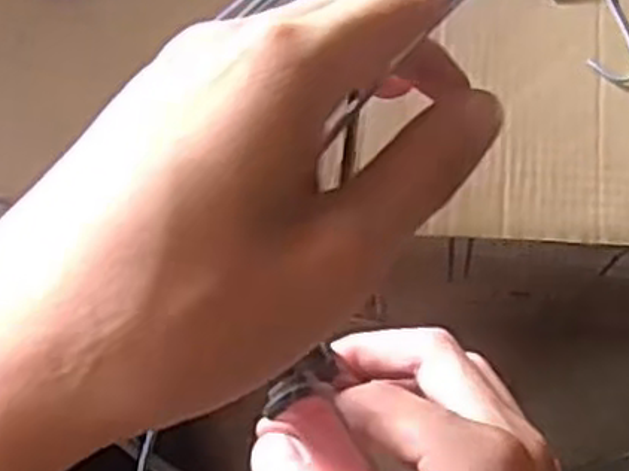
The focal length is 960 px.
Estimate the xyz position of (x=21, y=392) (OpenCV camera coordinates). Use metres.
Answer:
(-0.053, 0.029, 0.191)

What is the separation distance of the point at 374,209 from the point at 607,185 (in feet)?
1.18

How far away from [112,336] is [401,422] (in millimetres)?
134

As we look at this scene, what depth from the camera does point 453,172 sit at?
234 mm

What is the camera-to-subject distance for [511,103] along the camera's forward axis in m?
0.56

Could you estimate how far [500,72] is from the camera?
1.856 ft

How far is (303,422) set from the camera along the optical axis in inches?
11.85

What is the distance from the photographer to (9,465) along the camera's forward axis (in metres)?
0.19

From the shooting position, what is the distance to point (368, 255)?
220mm

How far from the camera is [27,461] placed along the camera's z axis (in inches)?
7.67

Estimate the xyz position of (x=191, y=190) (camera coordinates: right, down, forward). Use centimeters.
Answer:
(-2.4, -0.9, 20.1)

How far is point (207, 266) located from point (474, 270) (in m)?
0.62

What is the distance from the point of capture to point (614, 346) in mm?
996

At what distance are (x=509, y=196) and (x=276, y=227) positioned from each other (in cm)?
36.4

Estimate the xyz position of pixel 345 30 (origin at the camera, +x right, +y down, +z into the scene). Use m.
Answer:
(0.007, -0.047, 0.220)

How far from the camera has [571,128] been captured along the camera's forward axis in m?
0.55
